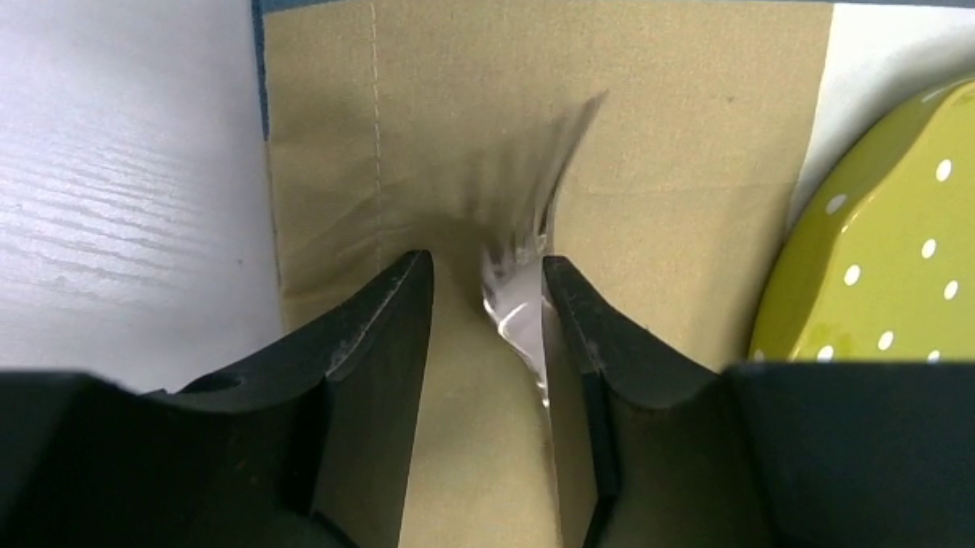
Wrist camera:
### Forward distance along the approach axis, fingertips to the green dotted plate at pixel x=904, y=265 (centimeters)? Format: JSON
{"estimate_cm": 3.6}

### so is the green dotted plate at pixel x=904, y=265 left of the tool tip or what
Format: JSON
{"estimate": false}

